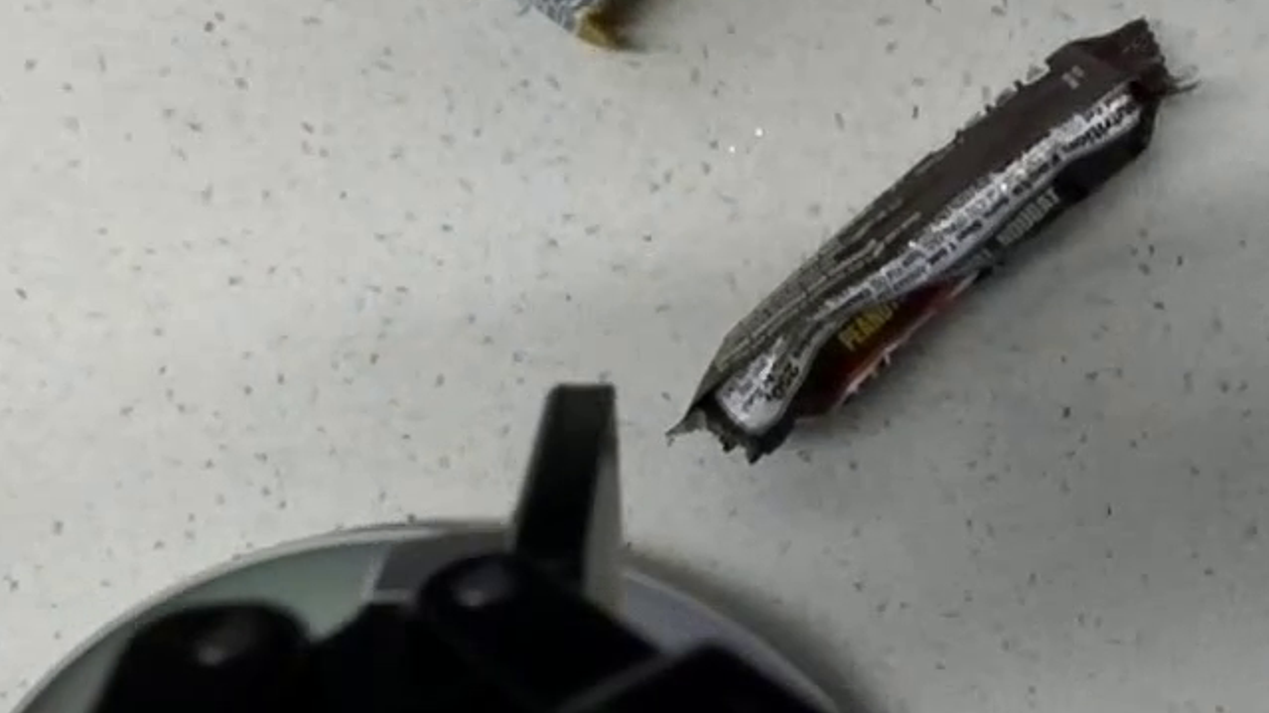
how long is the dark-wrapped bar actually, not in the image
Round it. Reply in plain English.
Around 13cm, longest side.

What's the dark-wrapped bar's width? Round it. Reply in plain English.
The dark-wrapped bar: about 3cm.

